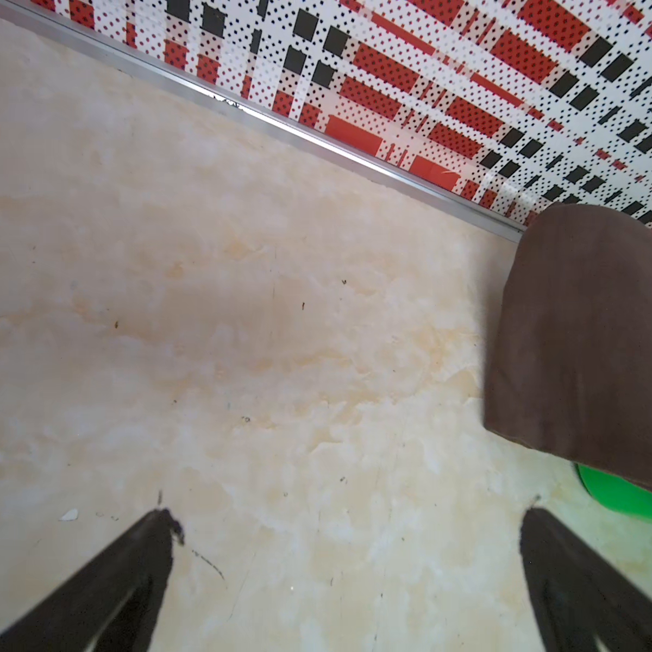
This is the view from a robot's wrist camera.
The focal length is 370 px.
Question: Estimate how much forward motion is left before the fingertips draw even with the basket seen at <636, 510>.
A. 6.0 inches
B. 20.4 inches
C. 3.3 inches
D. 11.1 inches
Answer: A

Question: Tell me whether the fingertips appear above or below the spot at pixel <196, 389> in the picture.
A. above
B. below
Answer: B

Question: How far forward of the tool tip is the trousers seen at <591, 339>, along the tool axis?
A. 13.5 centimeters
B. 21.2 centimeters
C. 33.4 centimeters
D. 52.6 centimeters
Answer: B

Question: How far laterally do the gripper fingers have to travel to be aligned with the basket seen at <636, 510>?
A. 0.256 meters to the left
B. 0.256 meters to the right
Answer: B

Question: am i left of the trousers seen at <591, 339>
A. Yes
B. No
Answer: A

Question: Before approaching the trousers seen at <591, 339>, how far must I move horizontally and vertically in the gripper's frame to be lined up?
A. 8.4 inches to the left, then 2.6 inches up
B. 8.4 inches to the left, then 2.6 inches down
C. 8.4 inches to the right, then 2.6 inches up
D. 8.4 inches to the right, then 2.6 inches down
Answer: D

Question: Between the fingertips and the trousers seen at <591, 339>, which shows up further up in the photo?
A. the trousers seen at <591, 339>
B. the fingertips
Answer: A

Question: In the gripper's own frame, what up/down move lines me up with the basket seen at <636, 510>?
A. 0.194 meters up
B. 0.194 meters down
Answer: B

